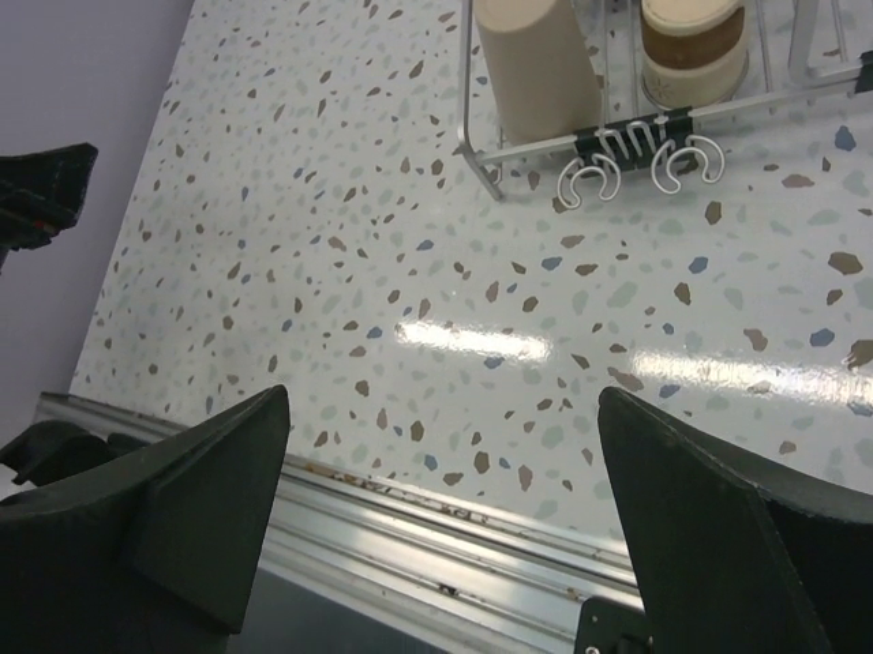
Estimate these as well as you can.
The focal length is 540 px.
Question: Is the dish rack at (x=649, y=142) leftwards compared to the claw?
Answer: No.

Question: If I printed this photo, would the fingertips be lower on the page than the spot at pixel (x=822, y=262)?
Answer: Yes.

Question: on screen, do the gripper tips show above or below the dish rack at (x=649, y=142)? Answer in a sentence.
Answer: In the picture, the gripper tips are below the dish rack at (x=649, y=142).

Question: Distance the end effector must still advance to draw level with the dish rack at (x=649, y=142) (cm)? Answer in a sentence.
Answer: The dish rack at (x=649, y=142) is 27.3 cm ahead.

